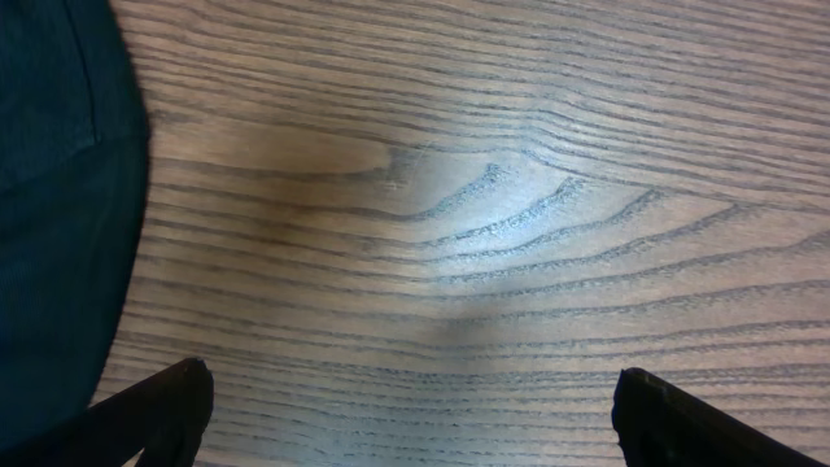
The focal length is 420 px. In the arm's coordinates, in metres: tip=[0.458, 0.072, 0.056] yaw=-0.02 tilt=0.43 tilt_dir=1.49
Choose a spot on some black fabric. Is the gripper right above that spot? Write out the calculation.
Black fabric: pixel (73, 122)
Where the gripper would land: (408, 321)
Gap right in the picture ≈ -0.114 m
Gap up in the picture ≈ 0.069 m
Picture right, in the arm's axes = (cos(yaw), sin(yaw)) = (cos(-0.02), sin(-0.02)) = (1.000, -0.020)
Picture up, in the arm's axes = (-sin(yaw), cos(yaw)) = (0.020, 1.000)
Move = gap right × picture right + gap up × picture up = -0.114 × (1.000, -0.020) + 0.069 × (0.020, 1.000) = (-0.113, 0.071) m
Goal = tip + move = (0.458, 0.072) + (-0.113, 0.071) = (0.345, 0.143) m
Distance to move = √((-0.113)² + 0.071²) = 0.133 m
Lined up (within 0.02 m)? 0.133 ≥ 0.02, so no
